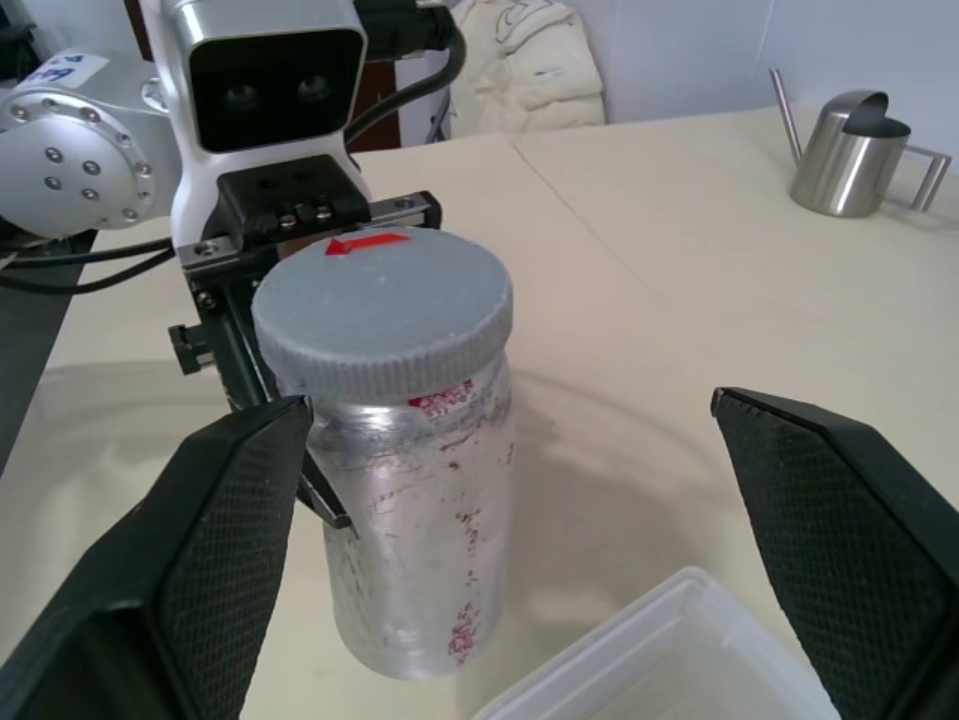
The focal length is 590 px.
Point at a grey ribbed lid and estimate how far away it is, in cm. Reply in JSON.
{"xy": [394, 321], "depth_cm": 11.1}
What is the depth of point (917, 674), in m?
0.06
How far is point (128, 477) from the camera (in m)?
0.30
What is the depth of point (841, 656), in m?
0.07
